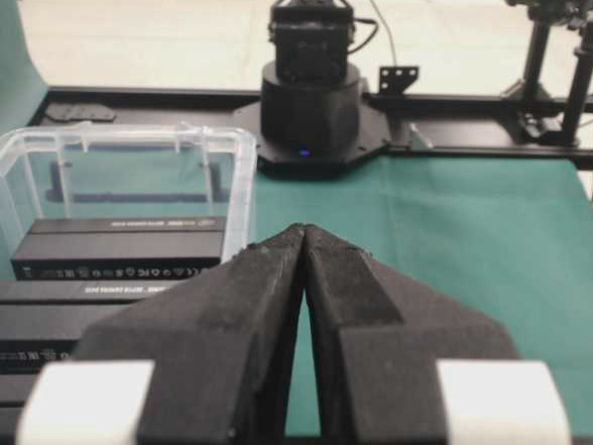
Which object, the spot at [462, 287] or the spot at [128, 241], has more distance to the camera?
the spot at [462, 287]
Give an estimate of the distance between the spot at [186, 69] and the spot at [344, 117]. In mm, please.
1755 millimetres
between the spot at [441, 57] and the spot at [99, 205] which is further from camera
the spot at [441, 57]
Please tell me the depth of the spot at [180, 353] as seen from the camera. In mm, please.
84 millimetres
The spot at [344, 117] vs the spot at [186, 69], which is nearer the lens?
the spot at [344, 117]
